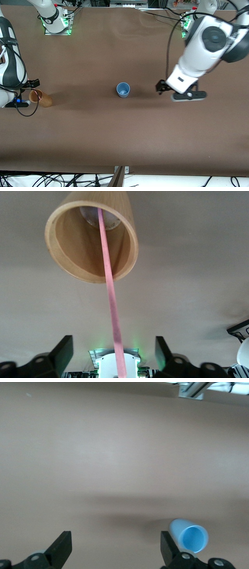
in-plane offset from the gripper axis to the pink chopstick @ (x=109, y=288) (cm; count right and down as positive):
[-0.5, -5.9]
